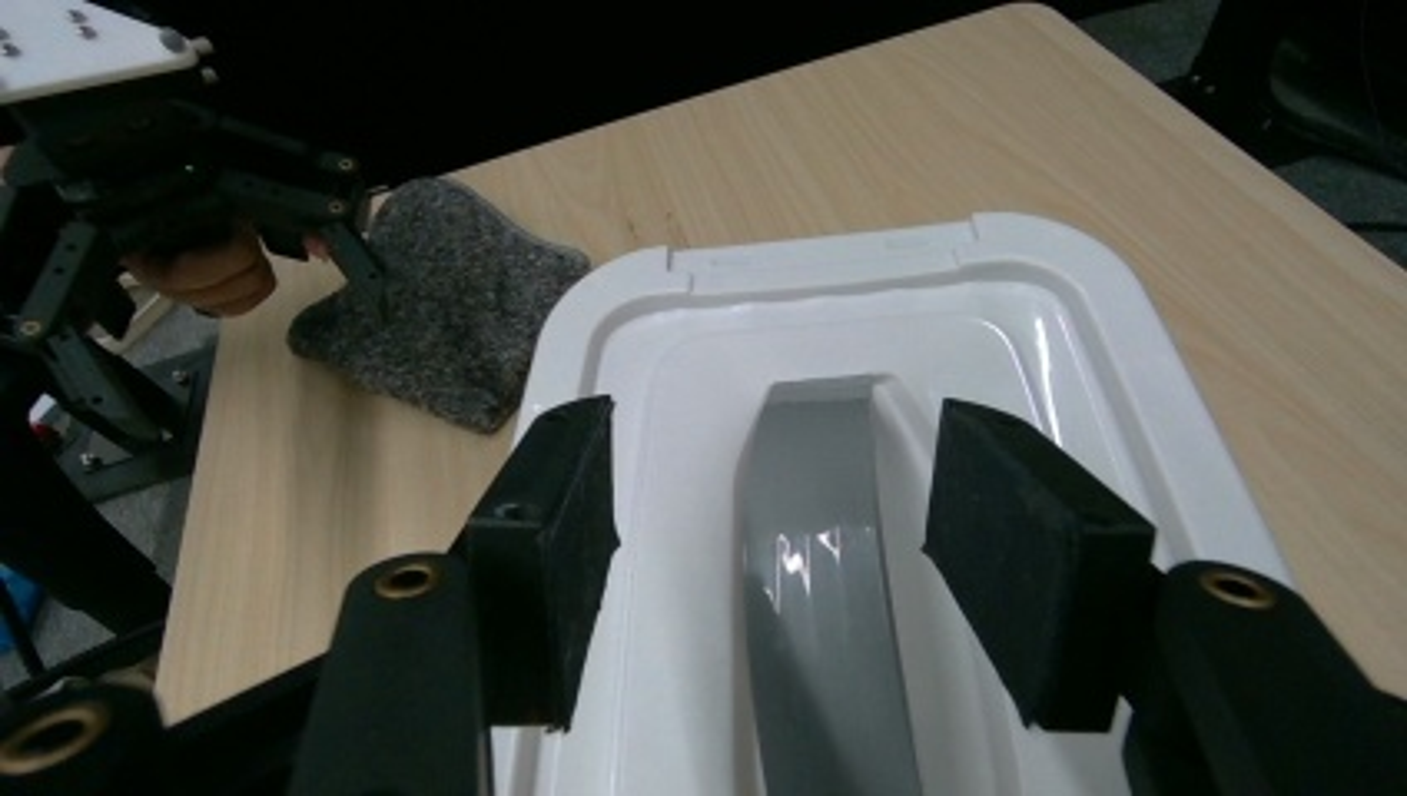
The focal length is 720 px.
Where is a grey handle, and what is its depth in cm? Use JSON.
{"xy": [821, 562], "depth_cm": 13.3}
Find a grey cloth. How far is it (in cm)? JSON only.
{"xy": [439, 306], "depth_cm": 36.9}
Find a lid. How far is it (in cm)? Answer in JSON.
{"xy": [1063, 333], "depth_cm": 20.0}
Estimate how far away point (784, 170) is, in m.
0.45
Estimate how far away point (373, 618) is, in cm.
6.1
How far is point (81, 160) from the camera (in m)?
0.26
